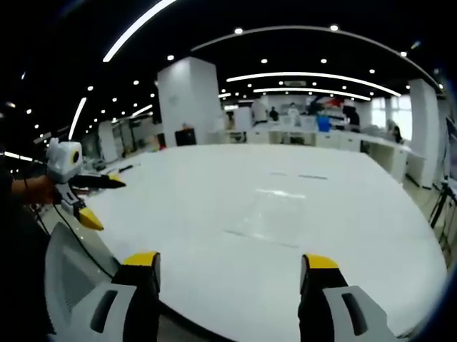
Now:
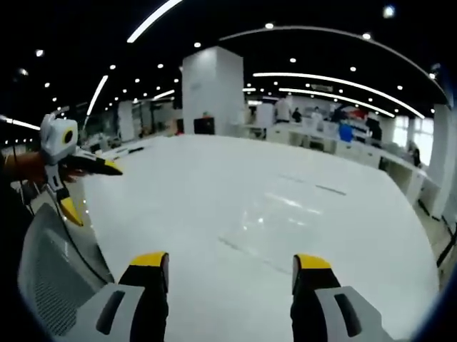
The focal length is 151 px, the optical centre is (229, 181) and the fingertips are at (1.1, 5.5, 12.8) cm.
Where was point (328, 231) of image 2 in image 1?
[317, 211]
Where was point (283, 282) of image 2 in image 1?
[285, 255]
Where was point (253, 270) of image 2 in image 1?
[259, 250]
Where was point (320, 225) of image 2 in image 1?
[309, 208]
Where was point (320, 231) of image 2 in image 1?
[311, 212]
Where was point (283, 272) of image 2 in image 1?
[286, 246]
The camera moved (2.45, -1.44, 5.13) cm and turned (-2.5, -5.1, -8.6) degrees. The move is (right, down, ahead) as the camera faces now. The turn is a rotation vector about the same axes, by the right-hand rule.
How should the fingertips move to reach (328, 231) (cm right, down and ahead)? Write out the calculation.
Same point in image 1: (317, 211)
Lens distortion: too large to triangulate
Estimated depth ≈ 27.7 cm
Right of the camera ≈ 22.4 cm
Down from the camera ≈ 11.2 cm
From the fingertips = (right, down, depth) - fingertips = (22.4, 11.2, 27.7) - (1.1, 5.5, 12.8) = (21.3, 5.7, 14.9) cm
Between the fingers? no
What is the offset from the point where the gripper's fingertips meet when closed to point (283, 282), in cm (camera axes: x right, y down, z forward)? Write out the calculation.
Same point in image 1: (285, 255)
Lens distortion: too large to triangulate
Estimated depth ≈ 18.7 cm
Right of the camera ≈ 8.4 cm
Down from the camera ≈ 15.8 cm
From the fingertips = (right, down, depth) - fingertips = (8.4, 15.8, 18.7) - (1.1, 5.5, 12.8) = (7.3, 10.3, 5.9) cm
Between the fingers? no
